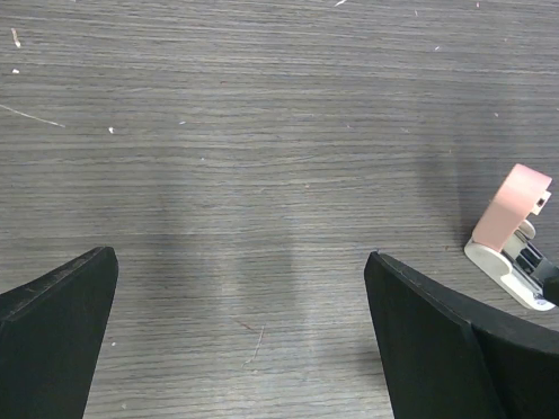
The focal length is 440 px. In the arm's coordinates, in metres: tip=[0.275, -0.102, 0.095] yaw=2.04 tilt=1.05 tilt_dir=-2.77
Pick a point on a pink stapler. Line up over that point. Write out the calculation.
Pink stapler: at (499, 247)
Going straight down, the gripper lands at: (214, 266)
Gap right in the picture ≈ 0.140 m
Gap up in the picture ≈ 0.010 m
Picture right, in the arm's axes = (cos(yaw), sin(yaw)) = (cos(2.04), sin(2.04)) = (-0.452, 0.892)
Picture up, in the arm's axes = (-sin(yaw), cos(yaw)) = (-0.892, -0.452)
Move = gap right × picture right + gap up × picture up = 0.140 × (-0.452, 0.892) + 0.010 × (-0.892, -0.452) = (-0.072, 0.120) m
New position = tip + move = (0.275, -0.102) + (-0.072, 0.120) = (0.203, 0.018) m
Distance to move = √((-0.072)² + 0.120²) = 0.140 m
Lined up before moving (within 0.02 m)? 0.140 ≥ 0.02, so no
